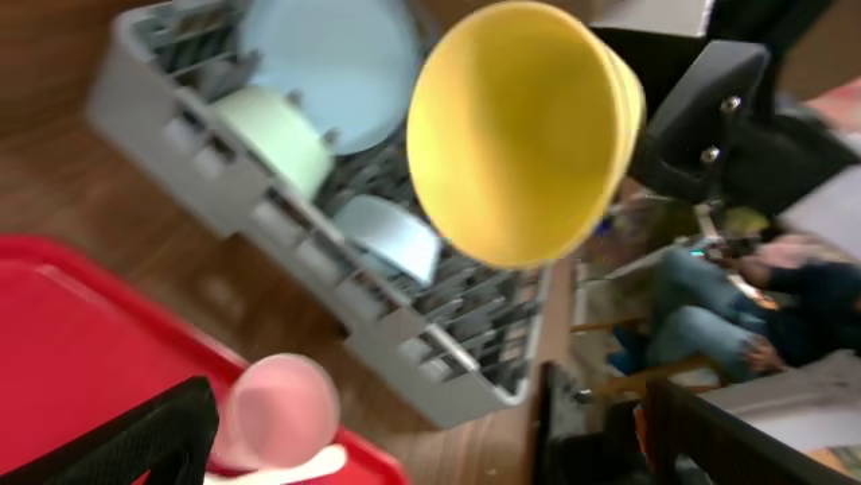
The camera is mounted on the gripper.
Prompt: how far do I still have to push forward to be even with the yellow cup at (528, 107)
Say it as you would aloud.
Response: eight centimetres

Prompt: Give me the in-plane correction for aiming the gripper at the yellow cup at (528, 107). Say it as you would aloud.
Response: right three centimetres, up five centimetres

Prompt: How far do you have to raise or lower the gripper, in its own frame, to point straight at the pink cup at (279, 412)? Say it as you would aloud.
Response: down twenty centimetres

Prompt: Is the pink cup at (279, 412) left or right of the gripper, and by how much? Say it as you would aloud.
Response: left twelve centimetres

